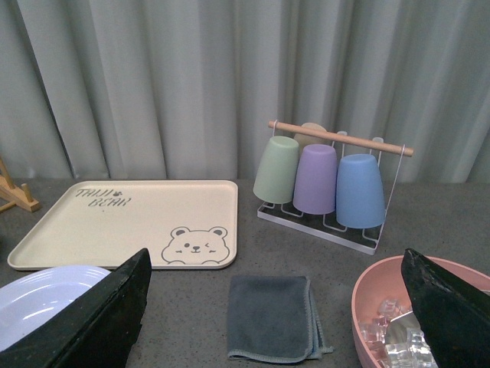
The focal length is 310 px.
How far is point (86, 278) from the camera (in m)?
0.44
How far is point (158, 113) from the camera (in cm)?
68.4
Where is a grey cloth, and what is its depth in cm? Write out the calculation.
Position in the image: (274, 326)
Opposite edges: (227, 318), (319, 320)
Apparent size = sqrt((319 - 227)**2 + (320 - 318)**2) = 92 px
Physical size ~ 12.1 cm
Distance = focal length * physical size / apparent size = 310 * 12.1 / 92 = 40.8 cm
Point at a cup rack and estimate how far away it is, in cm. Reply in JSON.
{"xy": [324, 226], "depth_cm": 57.0}
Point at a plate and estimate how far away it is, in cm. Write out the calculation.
Position in the image: (101, 222)
Opposite edges: (36, 225), (236, 224)
Apparent size = sqrt((236 - 36)**2 + (225 - 224)**2) = 200 px
Physical size ~ 38.8 cm
Distance = focal length * physical size / apparent size = 310 * 38.8 / 200 = 60.1 cm
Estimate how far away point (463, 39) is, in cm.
59.9
